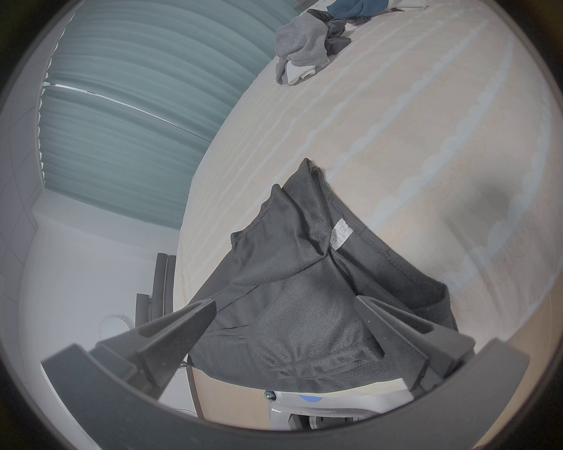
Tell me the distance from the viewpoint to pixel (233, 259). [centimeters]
around 25.0 cm

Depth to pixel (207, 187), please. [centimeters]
around 63.1 cm

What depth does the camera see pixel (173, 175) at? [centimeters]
around 153.8 cm

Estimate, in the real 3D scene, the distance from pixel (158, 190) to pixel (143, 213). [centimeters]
around 56.0 cm

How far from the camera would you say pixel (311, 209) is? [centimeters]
around 16.5 cm

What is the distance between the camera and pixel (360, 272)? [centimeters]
around 10.9 cm

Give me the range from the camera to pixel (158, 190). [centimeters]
around 160.8 cm

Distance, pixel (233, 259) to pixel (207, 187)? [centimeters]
around 51.0 cm

